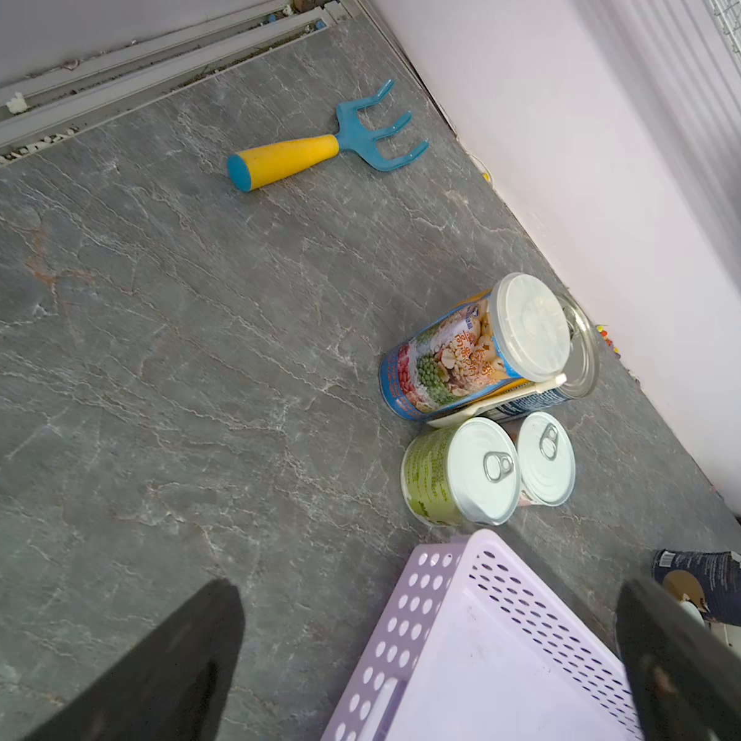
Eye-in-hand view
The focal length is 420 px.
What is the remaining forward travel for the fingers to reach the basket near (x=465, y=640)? Approx. 142 millimeters.
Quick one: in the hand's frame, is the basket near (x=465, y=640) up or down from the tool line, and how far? Roughly 247 millimeters down.
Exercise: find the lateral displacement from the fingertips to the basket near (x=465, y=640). Something like 34 millimeters to the right.
